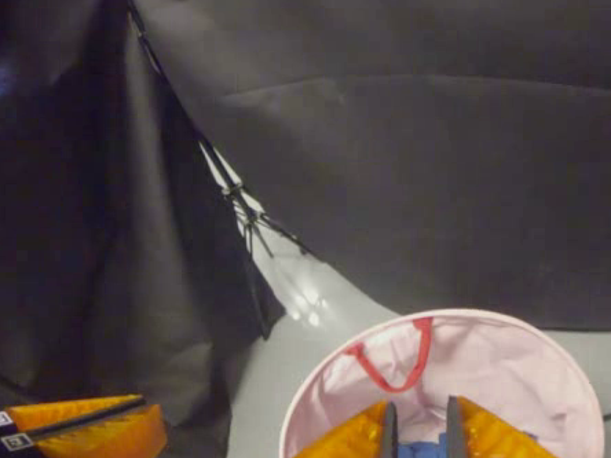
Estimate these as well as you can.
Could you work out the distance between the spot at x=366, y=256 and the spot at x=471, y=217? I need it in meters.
About 0.225 m apart.
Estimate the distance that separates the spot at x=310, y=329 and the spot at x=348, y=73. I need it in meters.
Around 0.576 m.
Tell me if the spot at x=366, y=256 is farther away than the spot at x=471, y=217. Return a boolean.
true
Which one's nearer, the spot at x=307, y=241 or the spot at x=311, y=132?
The spot at x=311, y=132.
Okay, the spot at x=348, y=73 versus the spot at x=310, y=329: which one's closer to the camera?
Closer: the spot at x=348, y=73
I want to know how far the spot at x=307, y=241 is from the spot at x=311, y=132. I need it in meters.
~0.264 m
